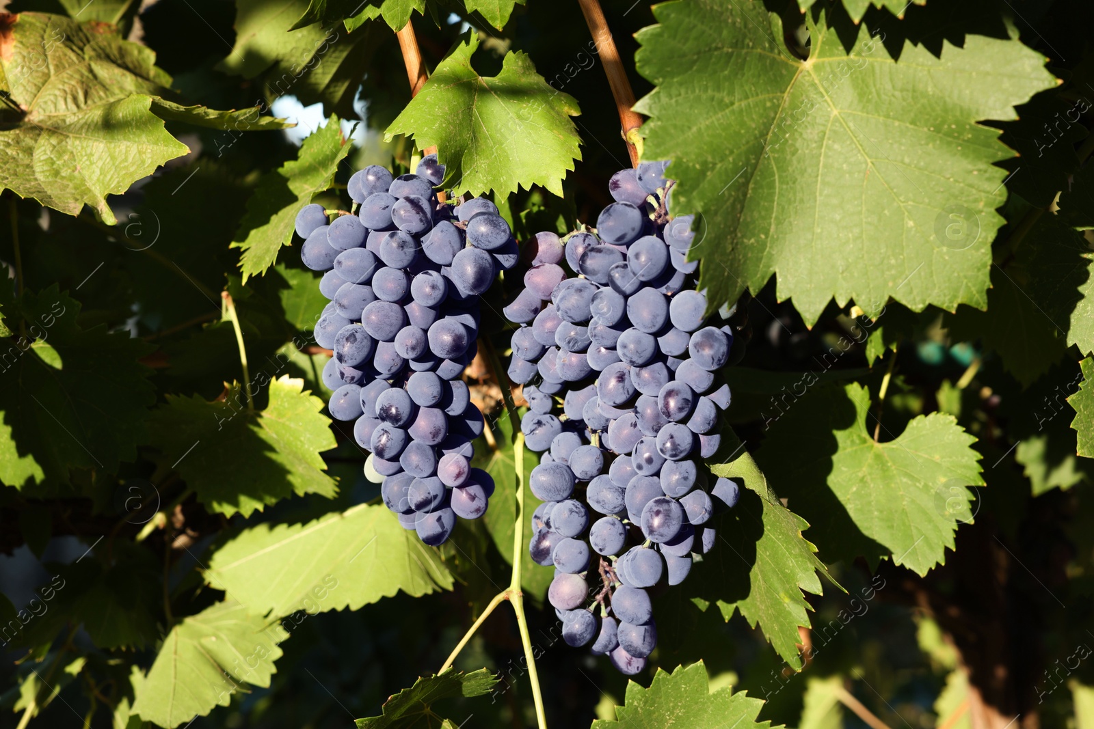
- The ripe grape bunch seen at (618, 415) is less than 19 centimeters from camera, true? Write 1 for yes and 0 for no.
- 0
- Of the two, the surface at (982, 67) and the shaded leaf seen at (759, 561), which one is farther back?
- The shaded leaf seen at (759, 561).
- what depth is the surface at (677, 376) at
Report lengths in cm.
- 37.7 centimeters.
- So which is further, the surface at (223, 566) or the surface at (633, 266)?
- The surface at (223, 566).
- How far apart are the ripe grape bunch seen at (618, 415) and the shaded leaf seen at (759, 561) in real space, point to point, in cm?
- 9.0 centimeters.
